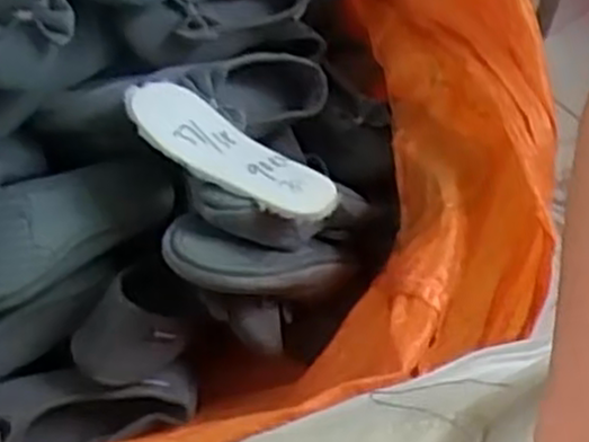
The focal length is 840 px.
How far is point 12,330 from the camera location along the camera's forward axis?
0.746 meters

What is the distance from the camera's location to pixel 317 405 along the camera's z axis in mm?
611

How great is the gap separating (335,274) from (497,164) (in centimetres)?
19.7

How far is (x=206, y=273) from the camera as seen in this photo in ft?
2.293

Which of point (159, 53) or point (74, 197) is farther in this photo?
point (159, 53)

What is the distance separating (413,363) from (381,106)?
0.409 meters

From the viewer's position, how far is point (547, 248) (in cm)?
77.1

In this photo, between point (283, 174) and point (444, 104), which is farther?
point (444, 104)

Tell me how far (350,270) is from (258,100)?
0.202 meters

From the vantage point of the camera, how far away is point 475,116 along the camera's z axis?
0.921 metres

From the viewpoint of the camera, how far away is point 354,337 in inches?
31.38

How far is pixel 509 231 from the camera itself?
818mm

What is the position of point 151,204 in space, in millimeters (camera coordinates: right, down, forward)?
(-136, -16, 812)

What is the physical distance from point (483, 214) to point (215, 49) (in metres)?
0.322

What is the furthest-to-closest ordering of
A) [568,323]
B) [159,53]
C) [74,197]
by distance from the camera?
[159,53]
[74,197]
[568,323]

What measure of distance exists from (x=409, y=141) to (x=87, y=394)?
1.274ft

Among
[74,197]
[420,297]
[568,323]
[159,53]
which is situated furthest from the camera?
[159,53]

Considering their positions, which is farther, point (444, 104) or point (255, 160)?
point (444, 104)

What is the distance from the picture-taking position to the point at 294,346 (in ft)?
2.752

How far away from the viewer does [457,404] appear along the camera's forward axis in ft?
1.214

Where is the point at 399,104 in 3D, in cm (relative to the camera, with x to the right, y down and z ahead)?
(11.6, -12.9, 92.7)

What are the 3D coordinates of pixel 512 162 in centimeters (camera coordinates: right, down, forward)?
(22.0, -5.9, 84.1)

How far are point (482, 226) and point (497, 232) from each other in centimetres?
2.0
